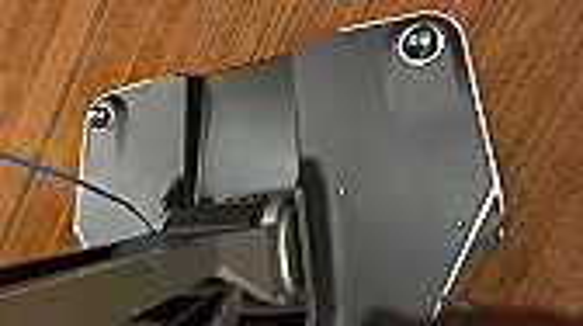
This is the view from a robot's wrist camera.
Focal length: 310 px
Looking at this photo, what's the depth of the point at x=491, y=195, in mm? No need to be exact.
Answer: approx. 358 mm
Looking at this photo, what's the depth of the point at x=293, y=275, in mm? No need to be exact.
Answer: approx. 354 mm
Looking at this photo, what's the depth of the point at x=359, y=29, in mm? No need to be exact.
Answer: approx. 434 mm
Looking at this photo, what's the depth of the point at x=60, y=29, in mm? No need to be exact.
Answer: approx. 975 mm
Looking at this photo, what's the depth of the point at x=383, y=112, in mm? No need to be exact.
Answer: approx. 409 mm
Looking at this photo, what's the depth of the point at x=577, y=261, in mm? No need to be exact.
Answer: approx. 557 mm
How far is the point at x=327, y=143 from me, looking through this camera, in mm? No need to be exact.
Answer: approx. 421 mm
